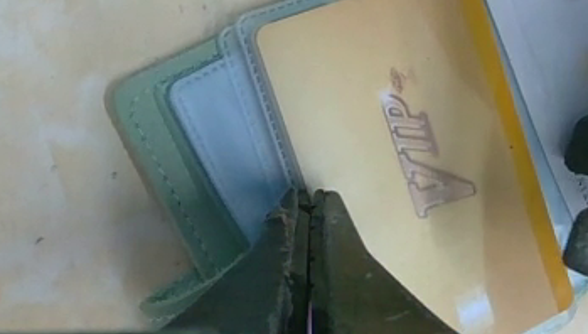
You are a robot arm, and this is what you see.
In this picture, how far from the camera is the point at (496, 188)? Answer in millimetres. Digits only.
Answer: 167
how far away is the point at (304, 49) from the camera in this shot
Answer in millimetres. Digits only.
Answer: 153
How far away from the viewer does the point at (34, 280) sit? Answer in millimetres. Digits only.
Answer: 141
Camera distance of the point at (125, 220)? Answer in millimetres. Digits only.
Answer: 146
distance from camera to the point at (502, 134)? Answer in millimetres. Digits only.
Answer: 168
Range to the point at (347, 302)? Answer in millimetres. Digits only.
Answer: 90
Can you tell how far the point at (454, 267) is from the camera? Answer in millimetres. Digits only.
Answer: 164
